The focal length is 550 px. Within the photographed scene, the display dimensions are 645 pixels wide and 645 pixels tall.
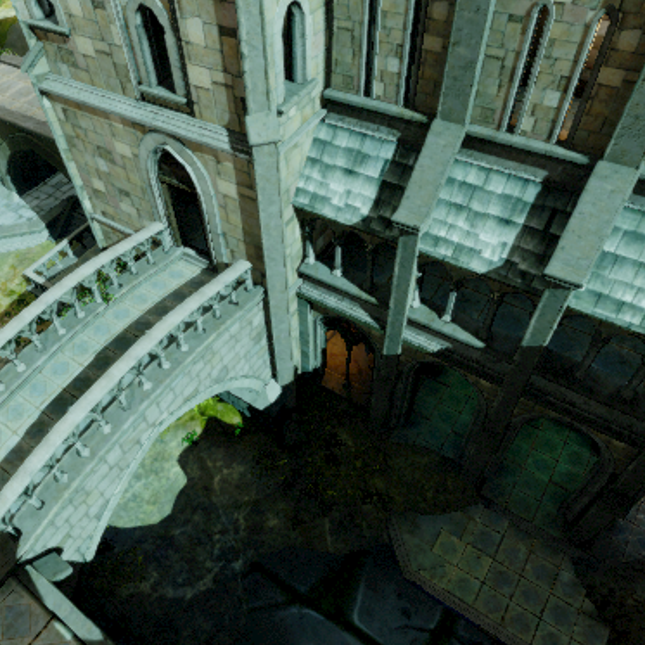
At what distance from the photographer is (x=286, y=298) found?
50.2 ft

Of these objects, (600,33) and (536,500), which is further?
(536,500)

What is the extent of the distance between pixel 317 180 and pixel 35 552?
10.7 meters

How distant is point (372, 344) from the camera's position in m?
17.0

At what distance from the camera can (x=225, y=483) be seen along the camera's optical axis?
18407 millimetres

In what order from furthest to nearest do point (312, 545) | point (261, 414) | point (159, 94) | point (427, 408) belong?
point (427, 408), point (261, 414), point (312, 545), point (159, 94)

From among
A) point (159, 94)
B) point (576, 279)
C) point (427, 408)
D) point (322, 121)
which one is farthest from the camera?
point (427, 408)

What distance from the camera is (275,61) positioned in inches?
436

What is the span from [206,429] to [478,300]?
9.95 metres

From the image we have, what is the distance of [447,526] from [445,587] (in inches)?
69.3

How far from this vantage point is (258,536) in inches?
690

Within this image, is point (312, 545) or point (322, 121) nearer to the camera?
point (322, 121)

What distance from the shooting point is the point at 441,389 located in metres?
20.7

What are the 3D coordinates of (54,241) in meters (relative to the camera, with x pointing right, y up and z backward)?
(-13.01, 3.96, -25.19)

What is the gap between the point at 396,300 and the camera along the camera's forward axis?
14.5m

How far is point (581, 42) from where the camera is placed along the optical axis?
10021 millimetres

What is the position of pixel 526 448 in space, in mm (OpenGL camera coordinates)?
(6503, -4100, -19238)

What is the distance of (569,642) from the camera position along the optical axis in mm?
15924

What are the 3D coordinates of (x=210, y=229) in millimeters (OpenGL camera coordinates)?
(-3094, 2540, -14629)

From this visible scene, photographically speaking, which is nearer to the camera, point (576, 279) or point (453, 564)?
point (576, 279)

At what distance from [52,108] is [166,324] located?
25.6 feet

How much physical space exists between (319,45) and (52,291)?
8.48m

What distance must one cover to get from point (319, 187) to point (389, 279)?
4.28 meters
